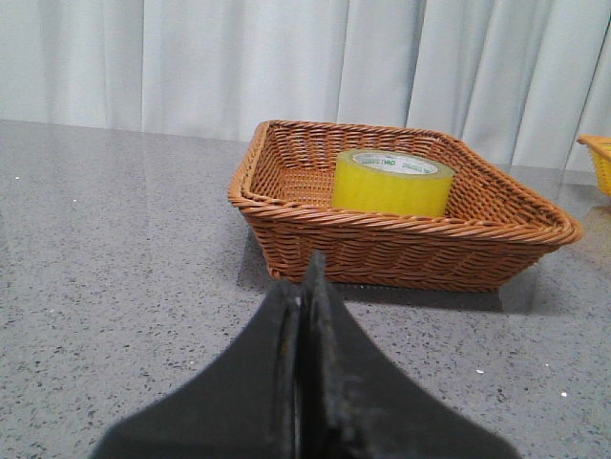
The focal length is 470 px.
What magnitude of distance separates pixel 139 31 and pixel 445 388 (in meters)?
0.669

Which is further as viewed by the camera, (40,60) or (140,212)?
(40,60)

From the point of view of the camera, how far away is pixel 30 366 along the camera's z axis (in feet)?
0.778

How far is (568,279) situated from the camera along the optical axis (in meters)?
0.389

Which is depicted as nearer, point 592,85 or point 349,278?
point 349,278

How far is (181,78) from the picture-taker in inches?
29.17

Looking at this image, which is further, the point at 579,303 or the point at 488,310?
the point at 579,303

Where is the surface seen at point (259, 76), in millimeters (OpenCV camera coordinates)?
(-75, -210, 745)

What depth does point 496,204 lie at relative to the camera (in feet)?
1.341

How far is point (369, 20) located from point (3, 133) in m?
0.563

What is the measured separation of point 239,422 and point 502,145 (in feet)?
2.697

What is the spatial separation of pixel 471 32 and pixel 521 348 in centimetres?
57.5

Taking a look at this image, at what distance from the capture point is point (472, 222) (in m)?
0.301

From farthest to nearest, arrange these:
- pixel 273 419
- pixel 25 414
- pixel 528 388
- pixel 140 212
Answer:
pixel 140 212, pixel 528 388, pixel 25 414, pixel 273 419

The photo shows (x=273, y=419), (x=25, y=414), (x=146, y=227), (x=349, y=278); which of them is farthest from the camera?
(x=146, y=227)

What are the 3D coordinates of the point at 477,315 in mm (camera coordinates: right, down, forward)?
(118, 73, 323)

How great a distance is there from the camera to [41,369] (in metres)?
0.236

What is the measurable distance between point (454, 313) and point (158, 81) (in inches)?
23.60

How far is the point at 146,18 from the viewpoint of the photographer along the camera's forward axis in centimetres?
70.4

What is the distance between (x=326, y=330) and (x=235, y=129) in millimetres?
715

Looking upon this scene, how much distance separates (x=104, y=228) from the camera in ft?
1.322

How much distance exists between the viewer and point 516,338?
0.987 ft

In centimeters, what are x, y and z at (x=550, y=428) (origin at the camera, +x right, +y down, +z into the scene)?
(11.8, 10.7, 22.9)
